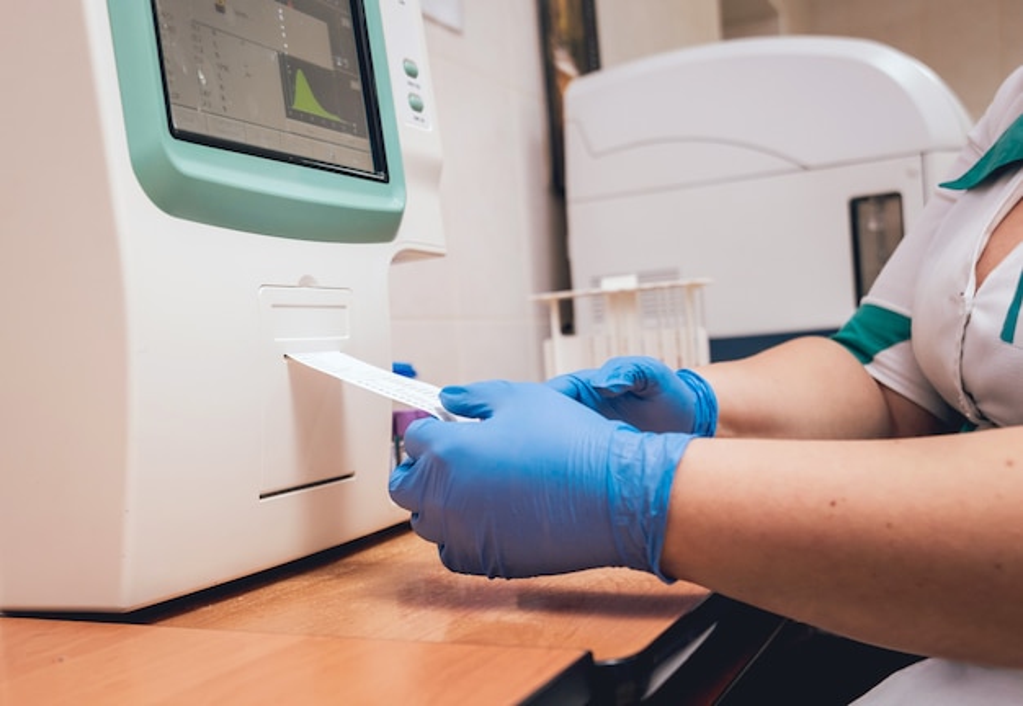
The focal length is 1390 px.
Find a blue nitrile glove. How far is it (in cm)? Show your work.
Pixel: (535, 482)
Edge pixels: (394, 469), (669, 499)
Apparent size = sqrt((669 - 394)^2 + (499 - 469)^2) = 277 px
True size: about 15.4 cm
Depth = focal length * true size / apparent size = 1390 * 15.4 / 277 = 77.3 cm
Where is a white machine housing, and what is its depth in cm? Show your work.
Pixel: (749, 174)
Edge pixels: (569, 213), (968, 121)
Apparent size = sqrt((968 - 569)^2 + (213 - 121)^2) = 409 px
True size: about 46.0 cm
Depth = focal length * true size / apparent size = 1390 * 46.0 / 409 = 156.3 cm
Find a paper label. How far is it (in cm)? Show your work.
Pixel: (378, 381)
Edge pixels: (288, 353), (461, 417)
Apparent size = sqrt((461 - 288)^2 + (417 - 353)^2) = 184 px
True size: about 11.6 cm
Depth = focal length * true size / apparent size = 1390 * 11.6 / 184 = 87.6 cm
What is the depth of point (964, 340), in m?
0.94
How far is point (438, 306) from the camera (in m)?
1.50
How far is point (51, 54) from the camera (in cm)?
79.6
